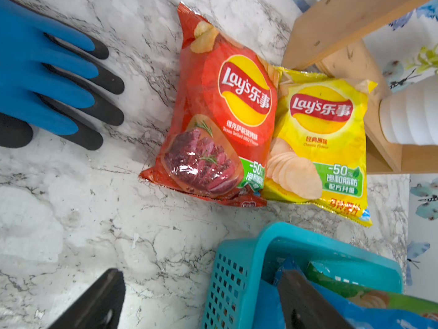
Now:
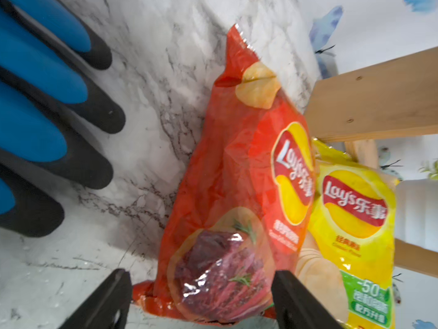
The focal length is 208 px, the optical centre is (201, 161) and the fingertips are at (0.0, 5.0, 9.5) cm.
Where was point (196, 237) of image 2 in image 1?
[175, 138]
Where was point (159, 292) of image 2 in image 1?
[157, 169]
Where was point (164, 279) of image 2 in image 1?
[160, 162]
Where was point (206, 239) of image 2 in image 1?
[179, 136]
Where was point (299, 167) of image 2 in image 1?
[247, 86]
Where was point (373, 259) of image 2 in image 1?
[341, 148]
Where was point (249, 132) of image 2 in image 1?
[199, 70]
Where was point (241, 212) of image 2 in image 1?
[197, 117]
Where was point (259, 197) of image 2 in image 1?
[210, 106]
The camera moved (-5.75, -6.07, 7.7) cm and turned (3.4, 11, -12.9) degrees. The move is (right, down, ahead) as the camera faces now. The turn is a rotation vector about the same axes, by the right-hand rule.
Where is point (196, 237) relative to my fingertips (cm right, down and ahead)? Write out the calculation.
Match in image 1: (175, 138)
Lens distortion: small
With the camera's turn undone = (175, 138) rotated by (-3.4, -11, 12.9) degrees = (138, 140)
Disparity in y = 140 - 237 = -97 px
Pixels from centre = 140 - 161 = -21 px
Depth = (focal length * move down - pixels from centre * move ahead) / disparity = (208 * (-6.07) - (-21) * 7.7) / (-97) = (-1262.56 - (-161.7)) / (-97) = -1100.86 / (-97) = 11.3 cm
Right of the camera: about -0.2 cm
Down from the camera: about 3.9 cm
Offset = (right, down, depth) - fingertips = (-0.2, 3.9, 11.3) - (0.0, 5.0, 9.5) = (-0.2, -1.1, 1.8) cm
Between the fingers? no
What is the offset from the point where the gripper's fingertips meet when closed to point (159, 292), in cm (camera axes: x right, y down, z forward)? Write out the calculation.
Match in image 1: (157, 169)
Lens distortion: small
With the camera's turn undone = (157, 169) rotated by (-3.4, -11, 12.9) degrees = (111, 167)
Disparity in y = 167 - 292 = -125 px
Pixels from centre = 167 - 161 = 6 px
Depth = (focal length * move down - pixels from centre * move ahead) / disparity = (208 * (-6.07) - 6 * 7.7) / (-125) = (-1262.56 - 46.2) / (-125) = -1308.76 / (-125) = 10.5 cm
Right of the camera: about -2.1 cm
Down from the camera: about 6.2 cm
Offset = (right, down, depth) - fingertips = (-2.1, 6.2, 10.5) - (0.0, 5.0, 9.5) = (-2.1, 1.2, 1.0) cm
Between the fingers? maybe
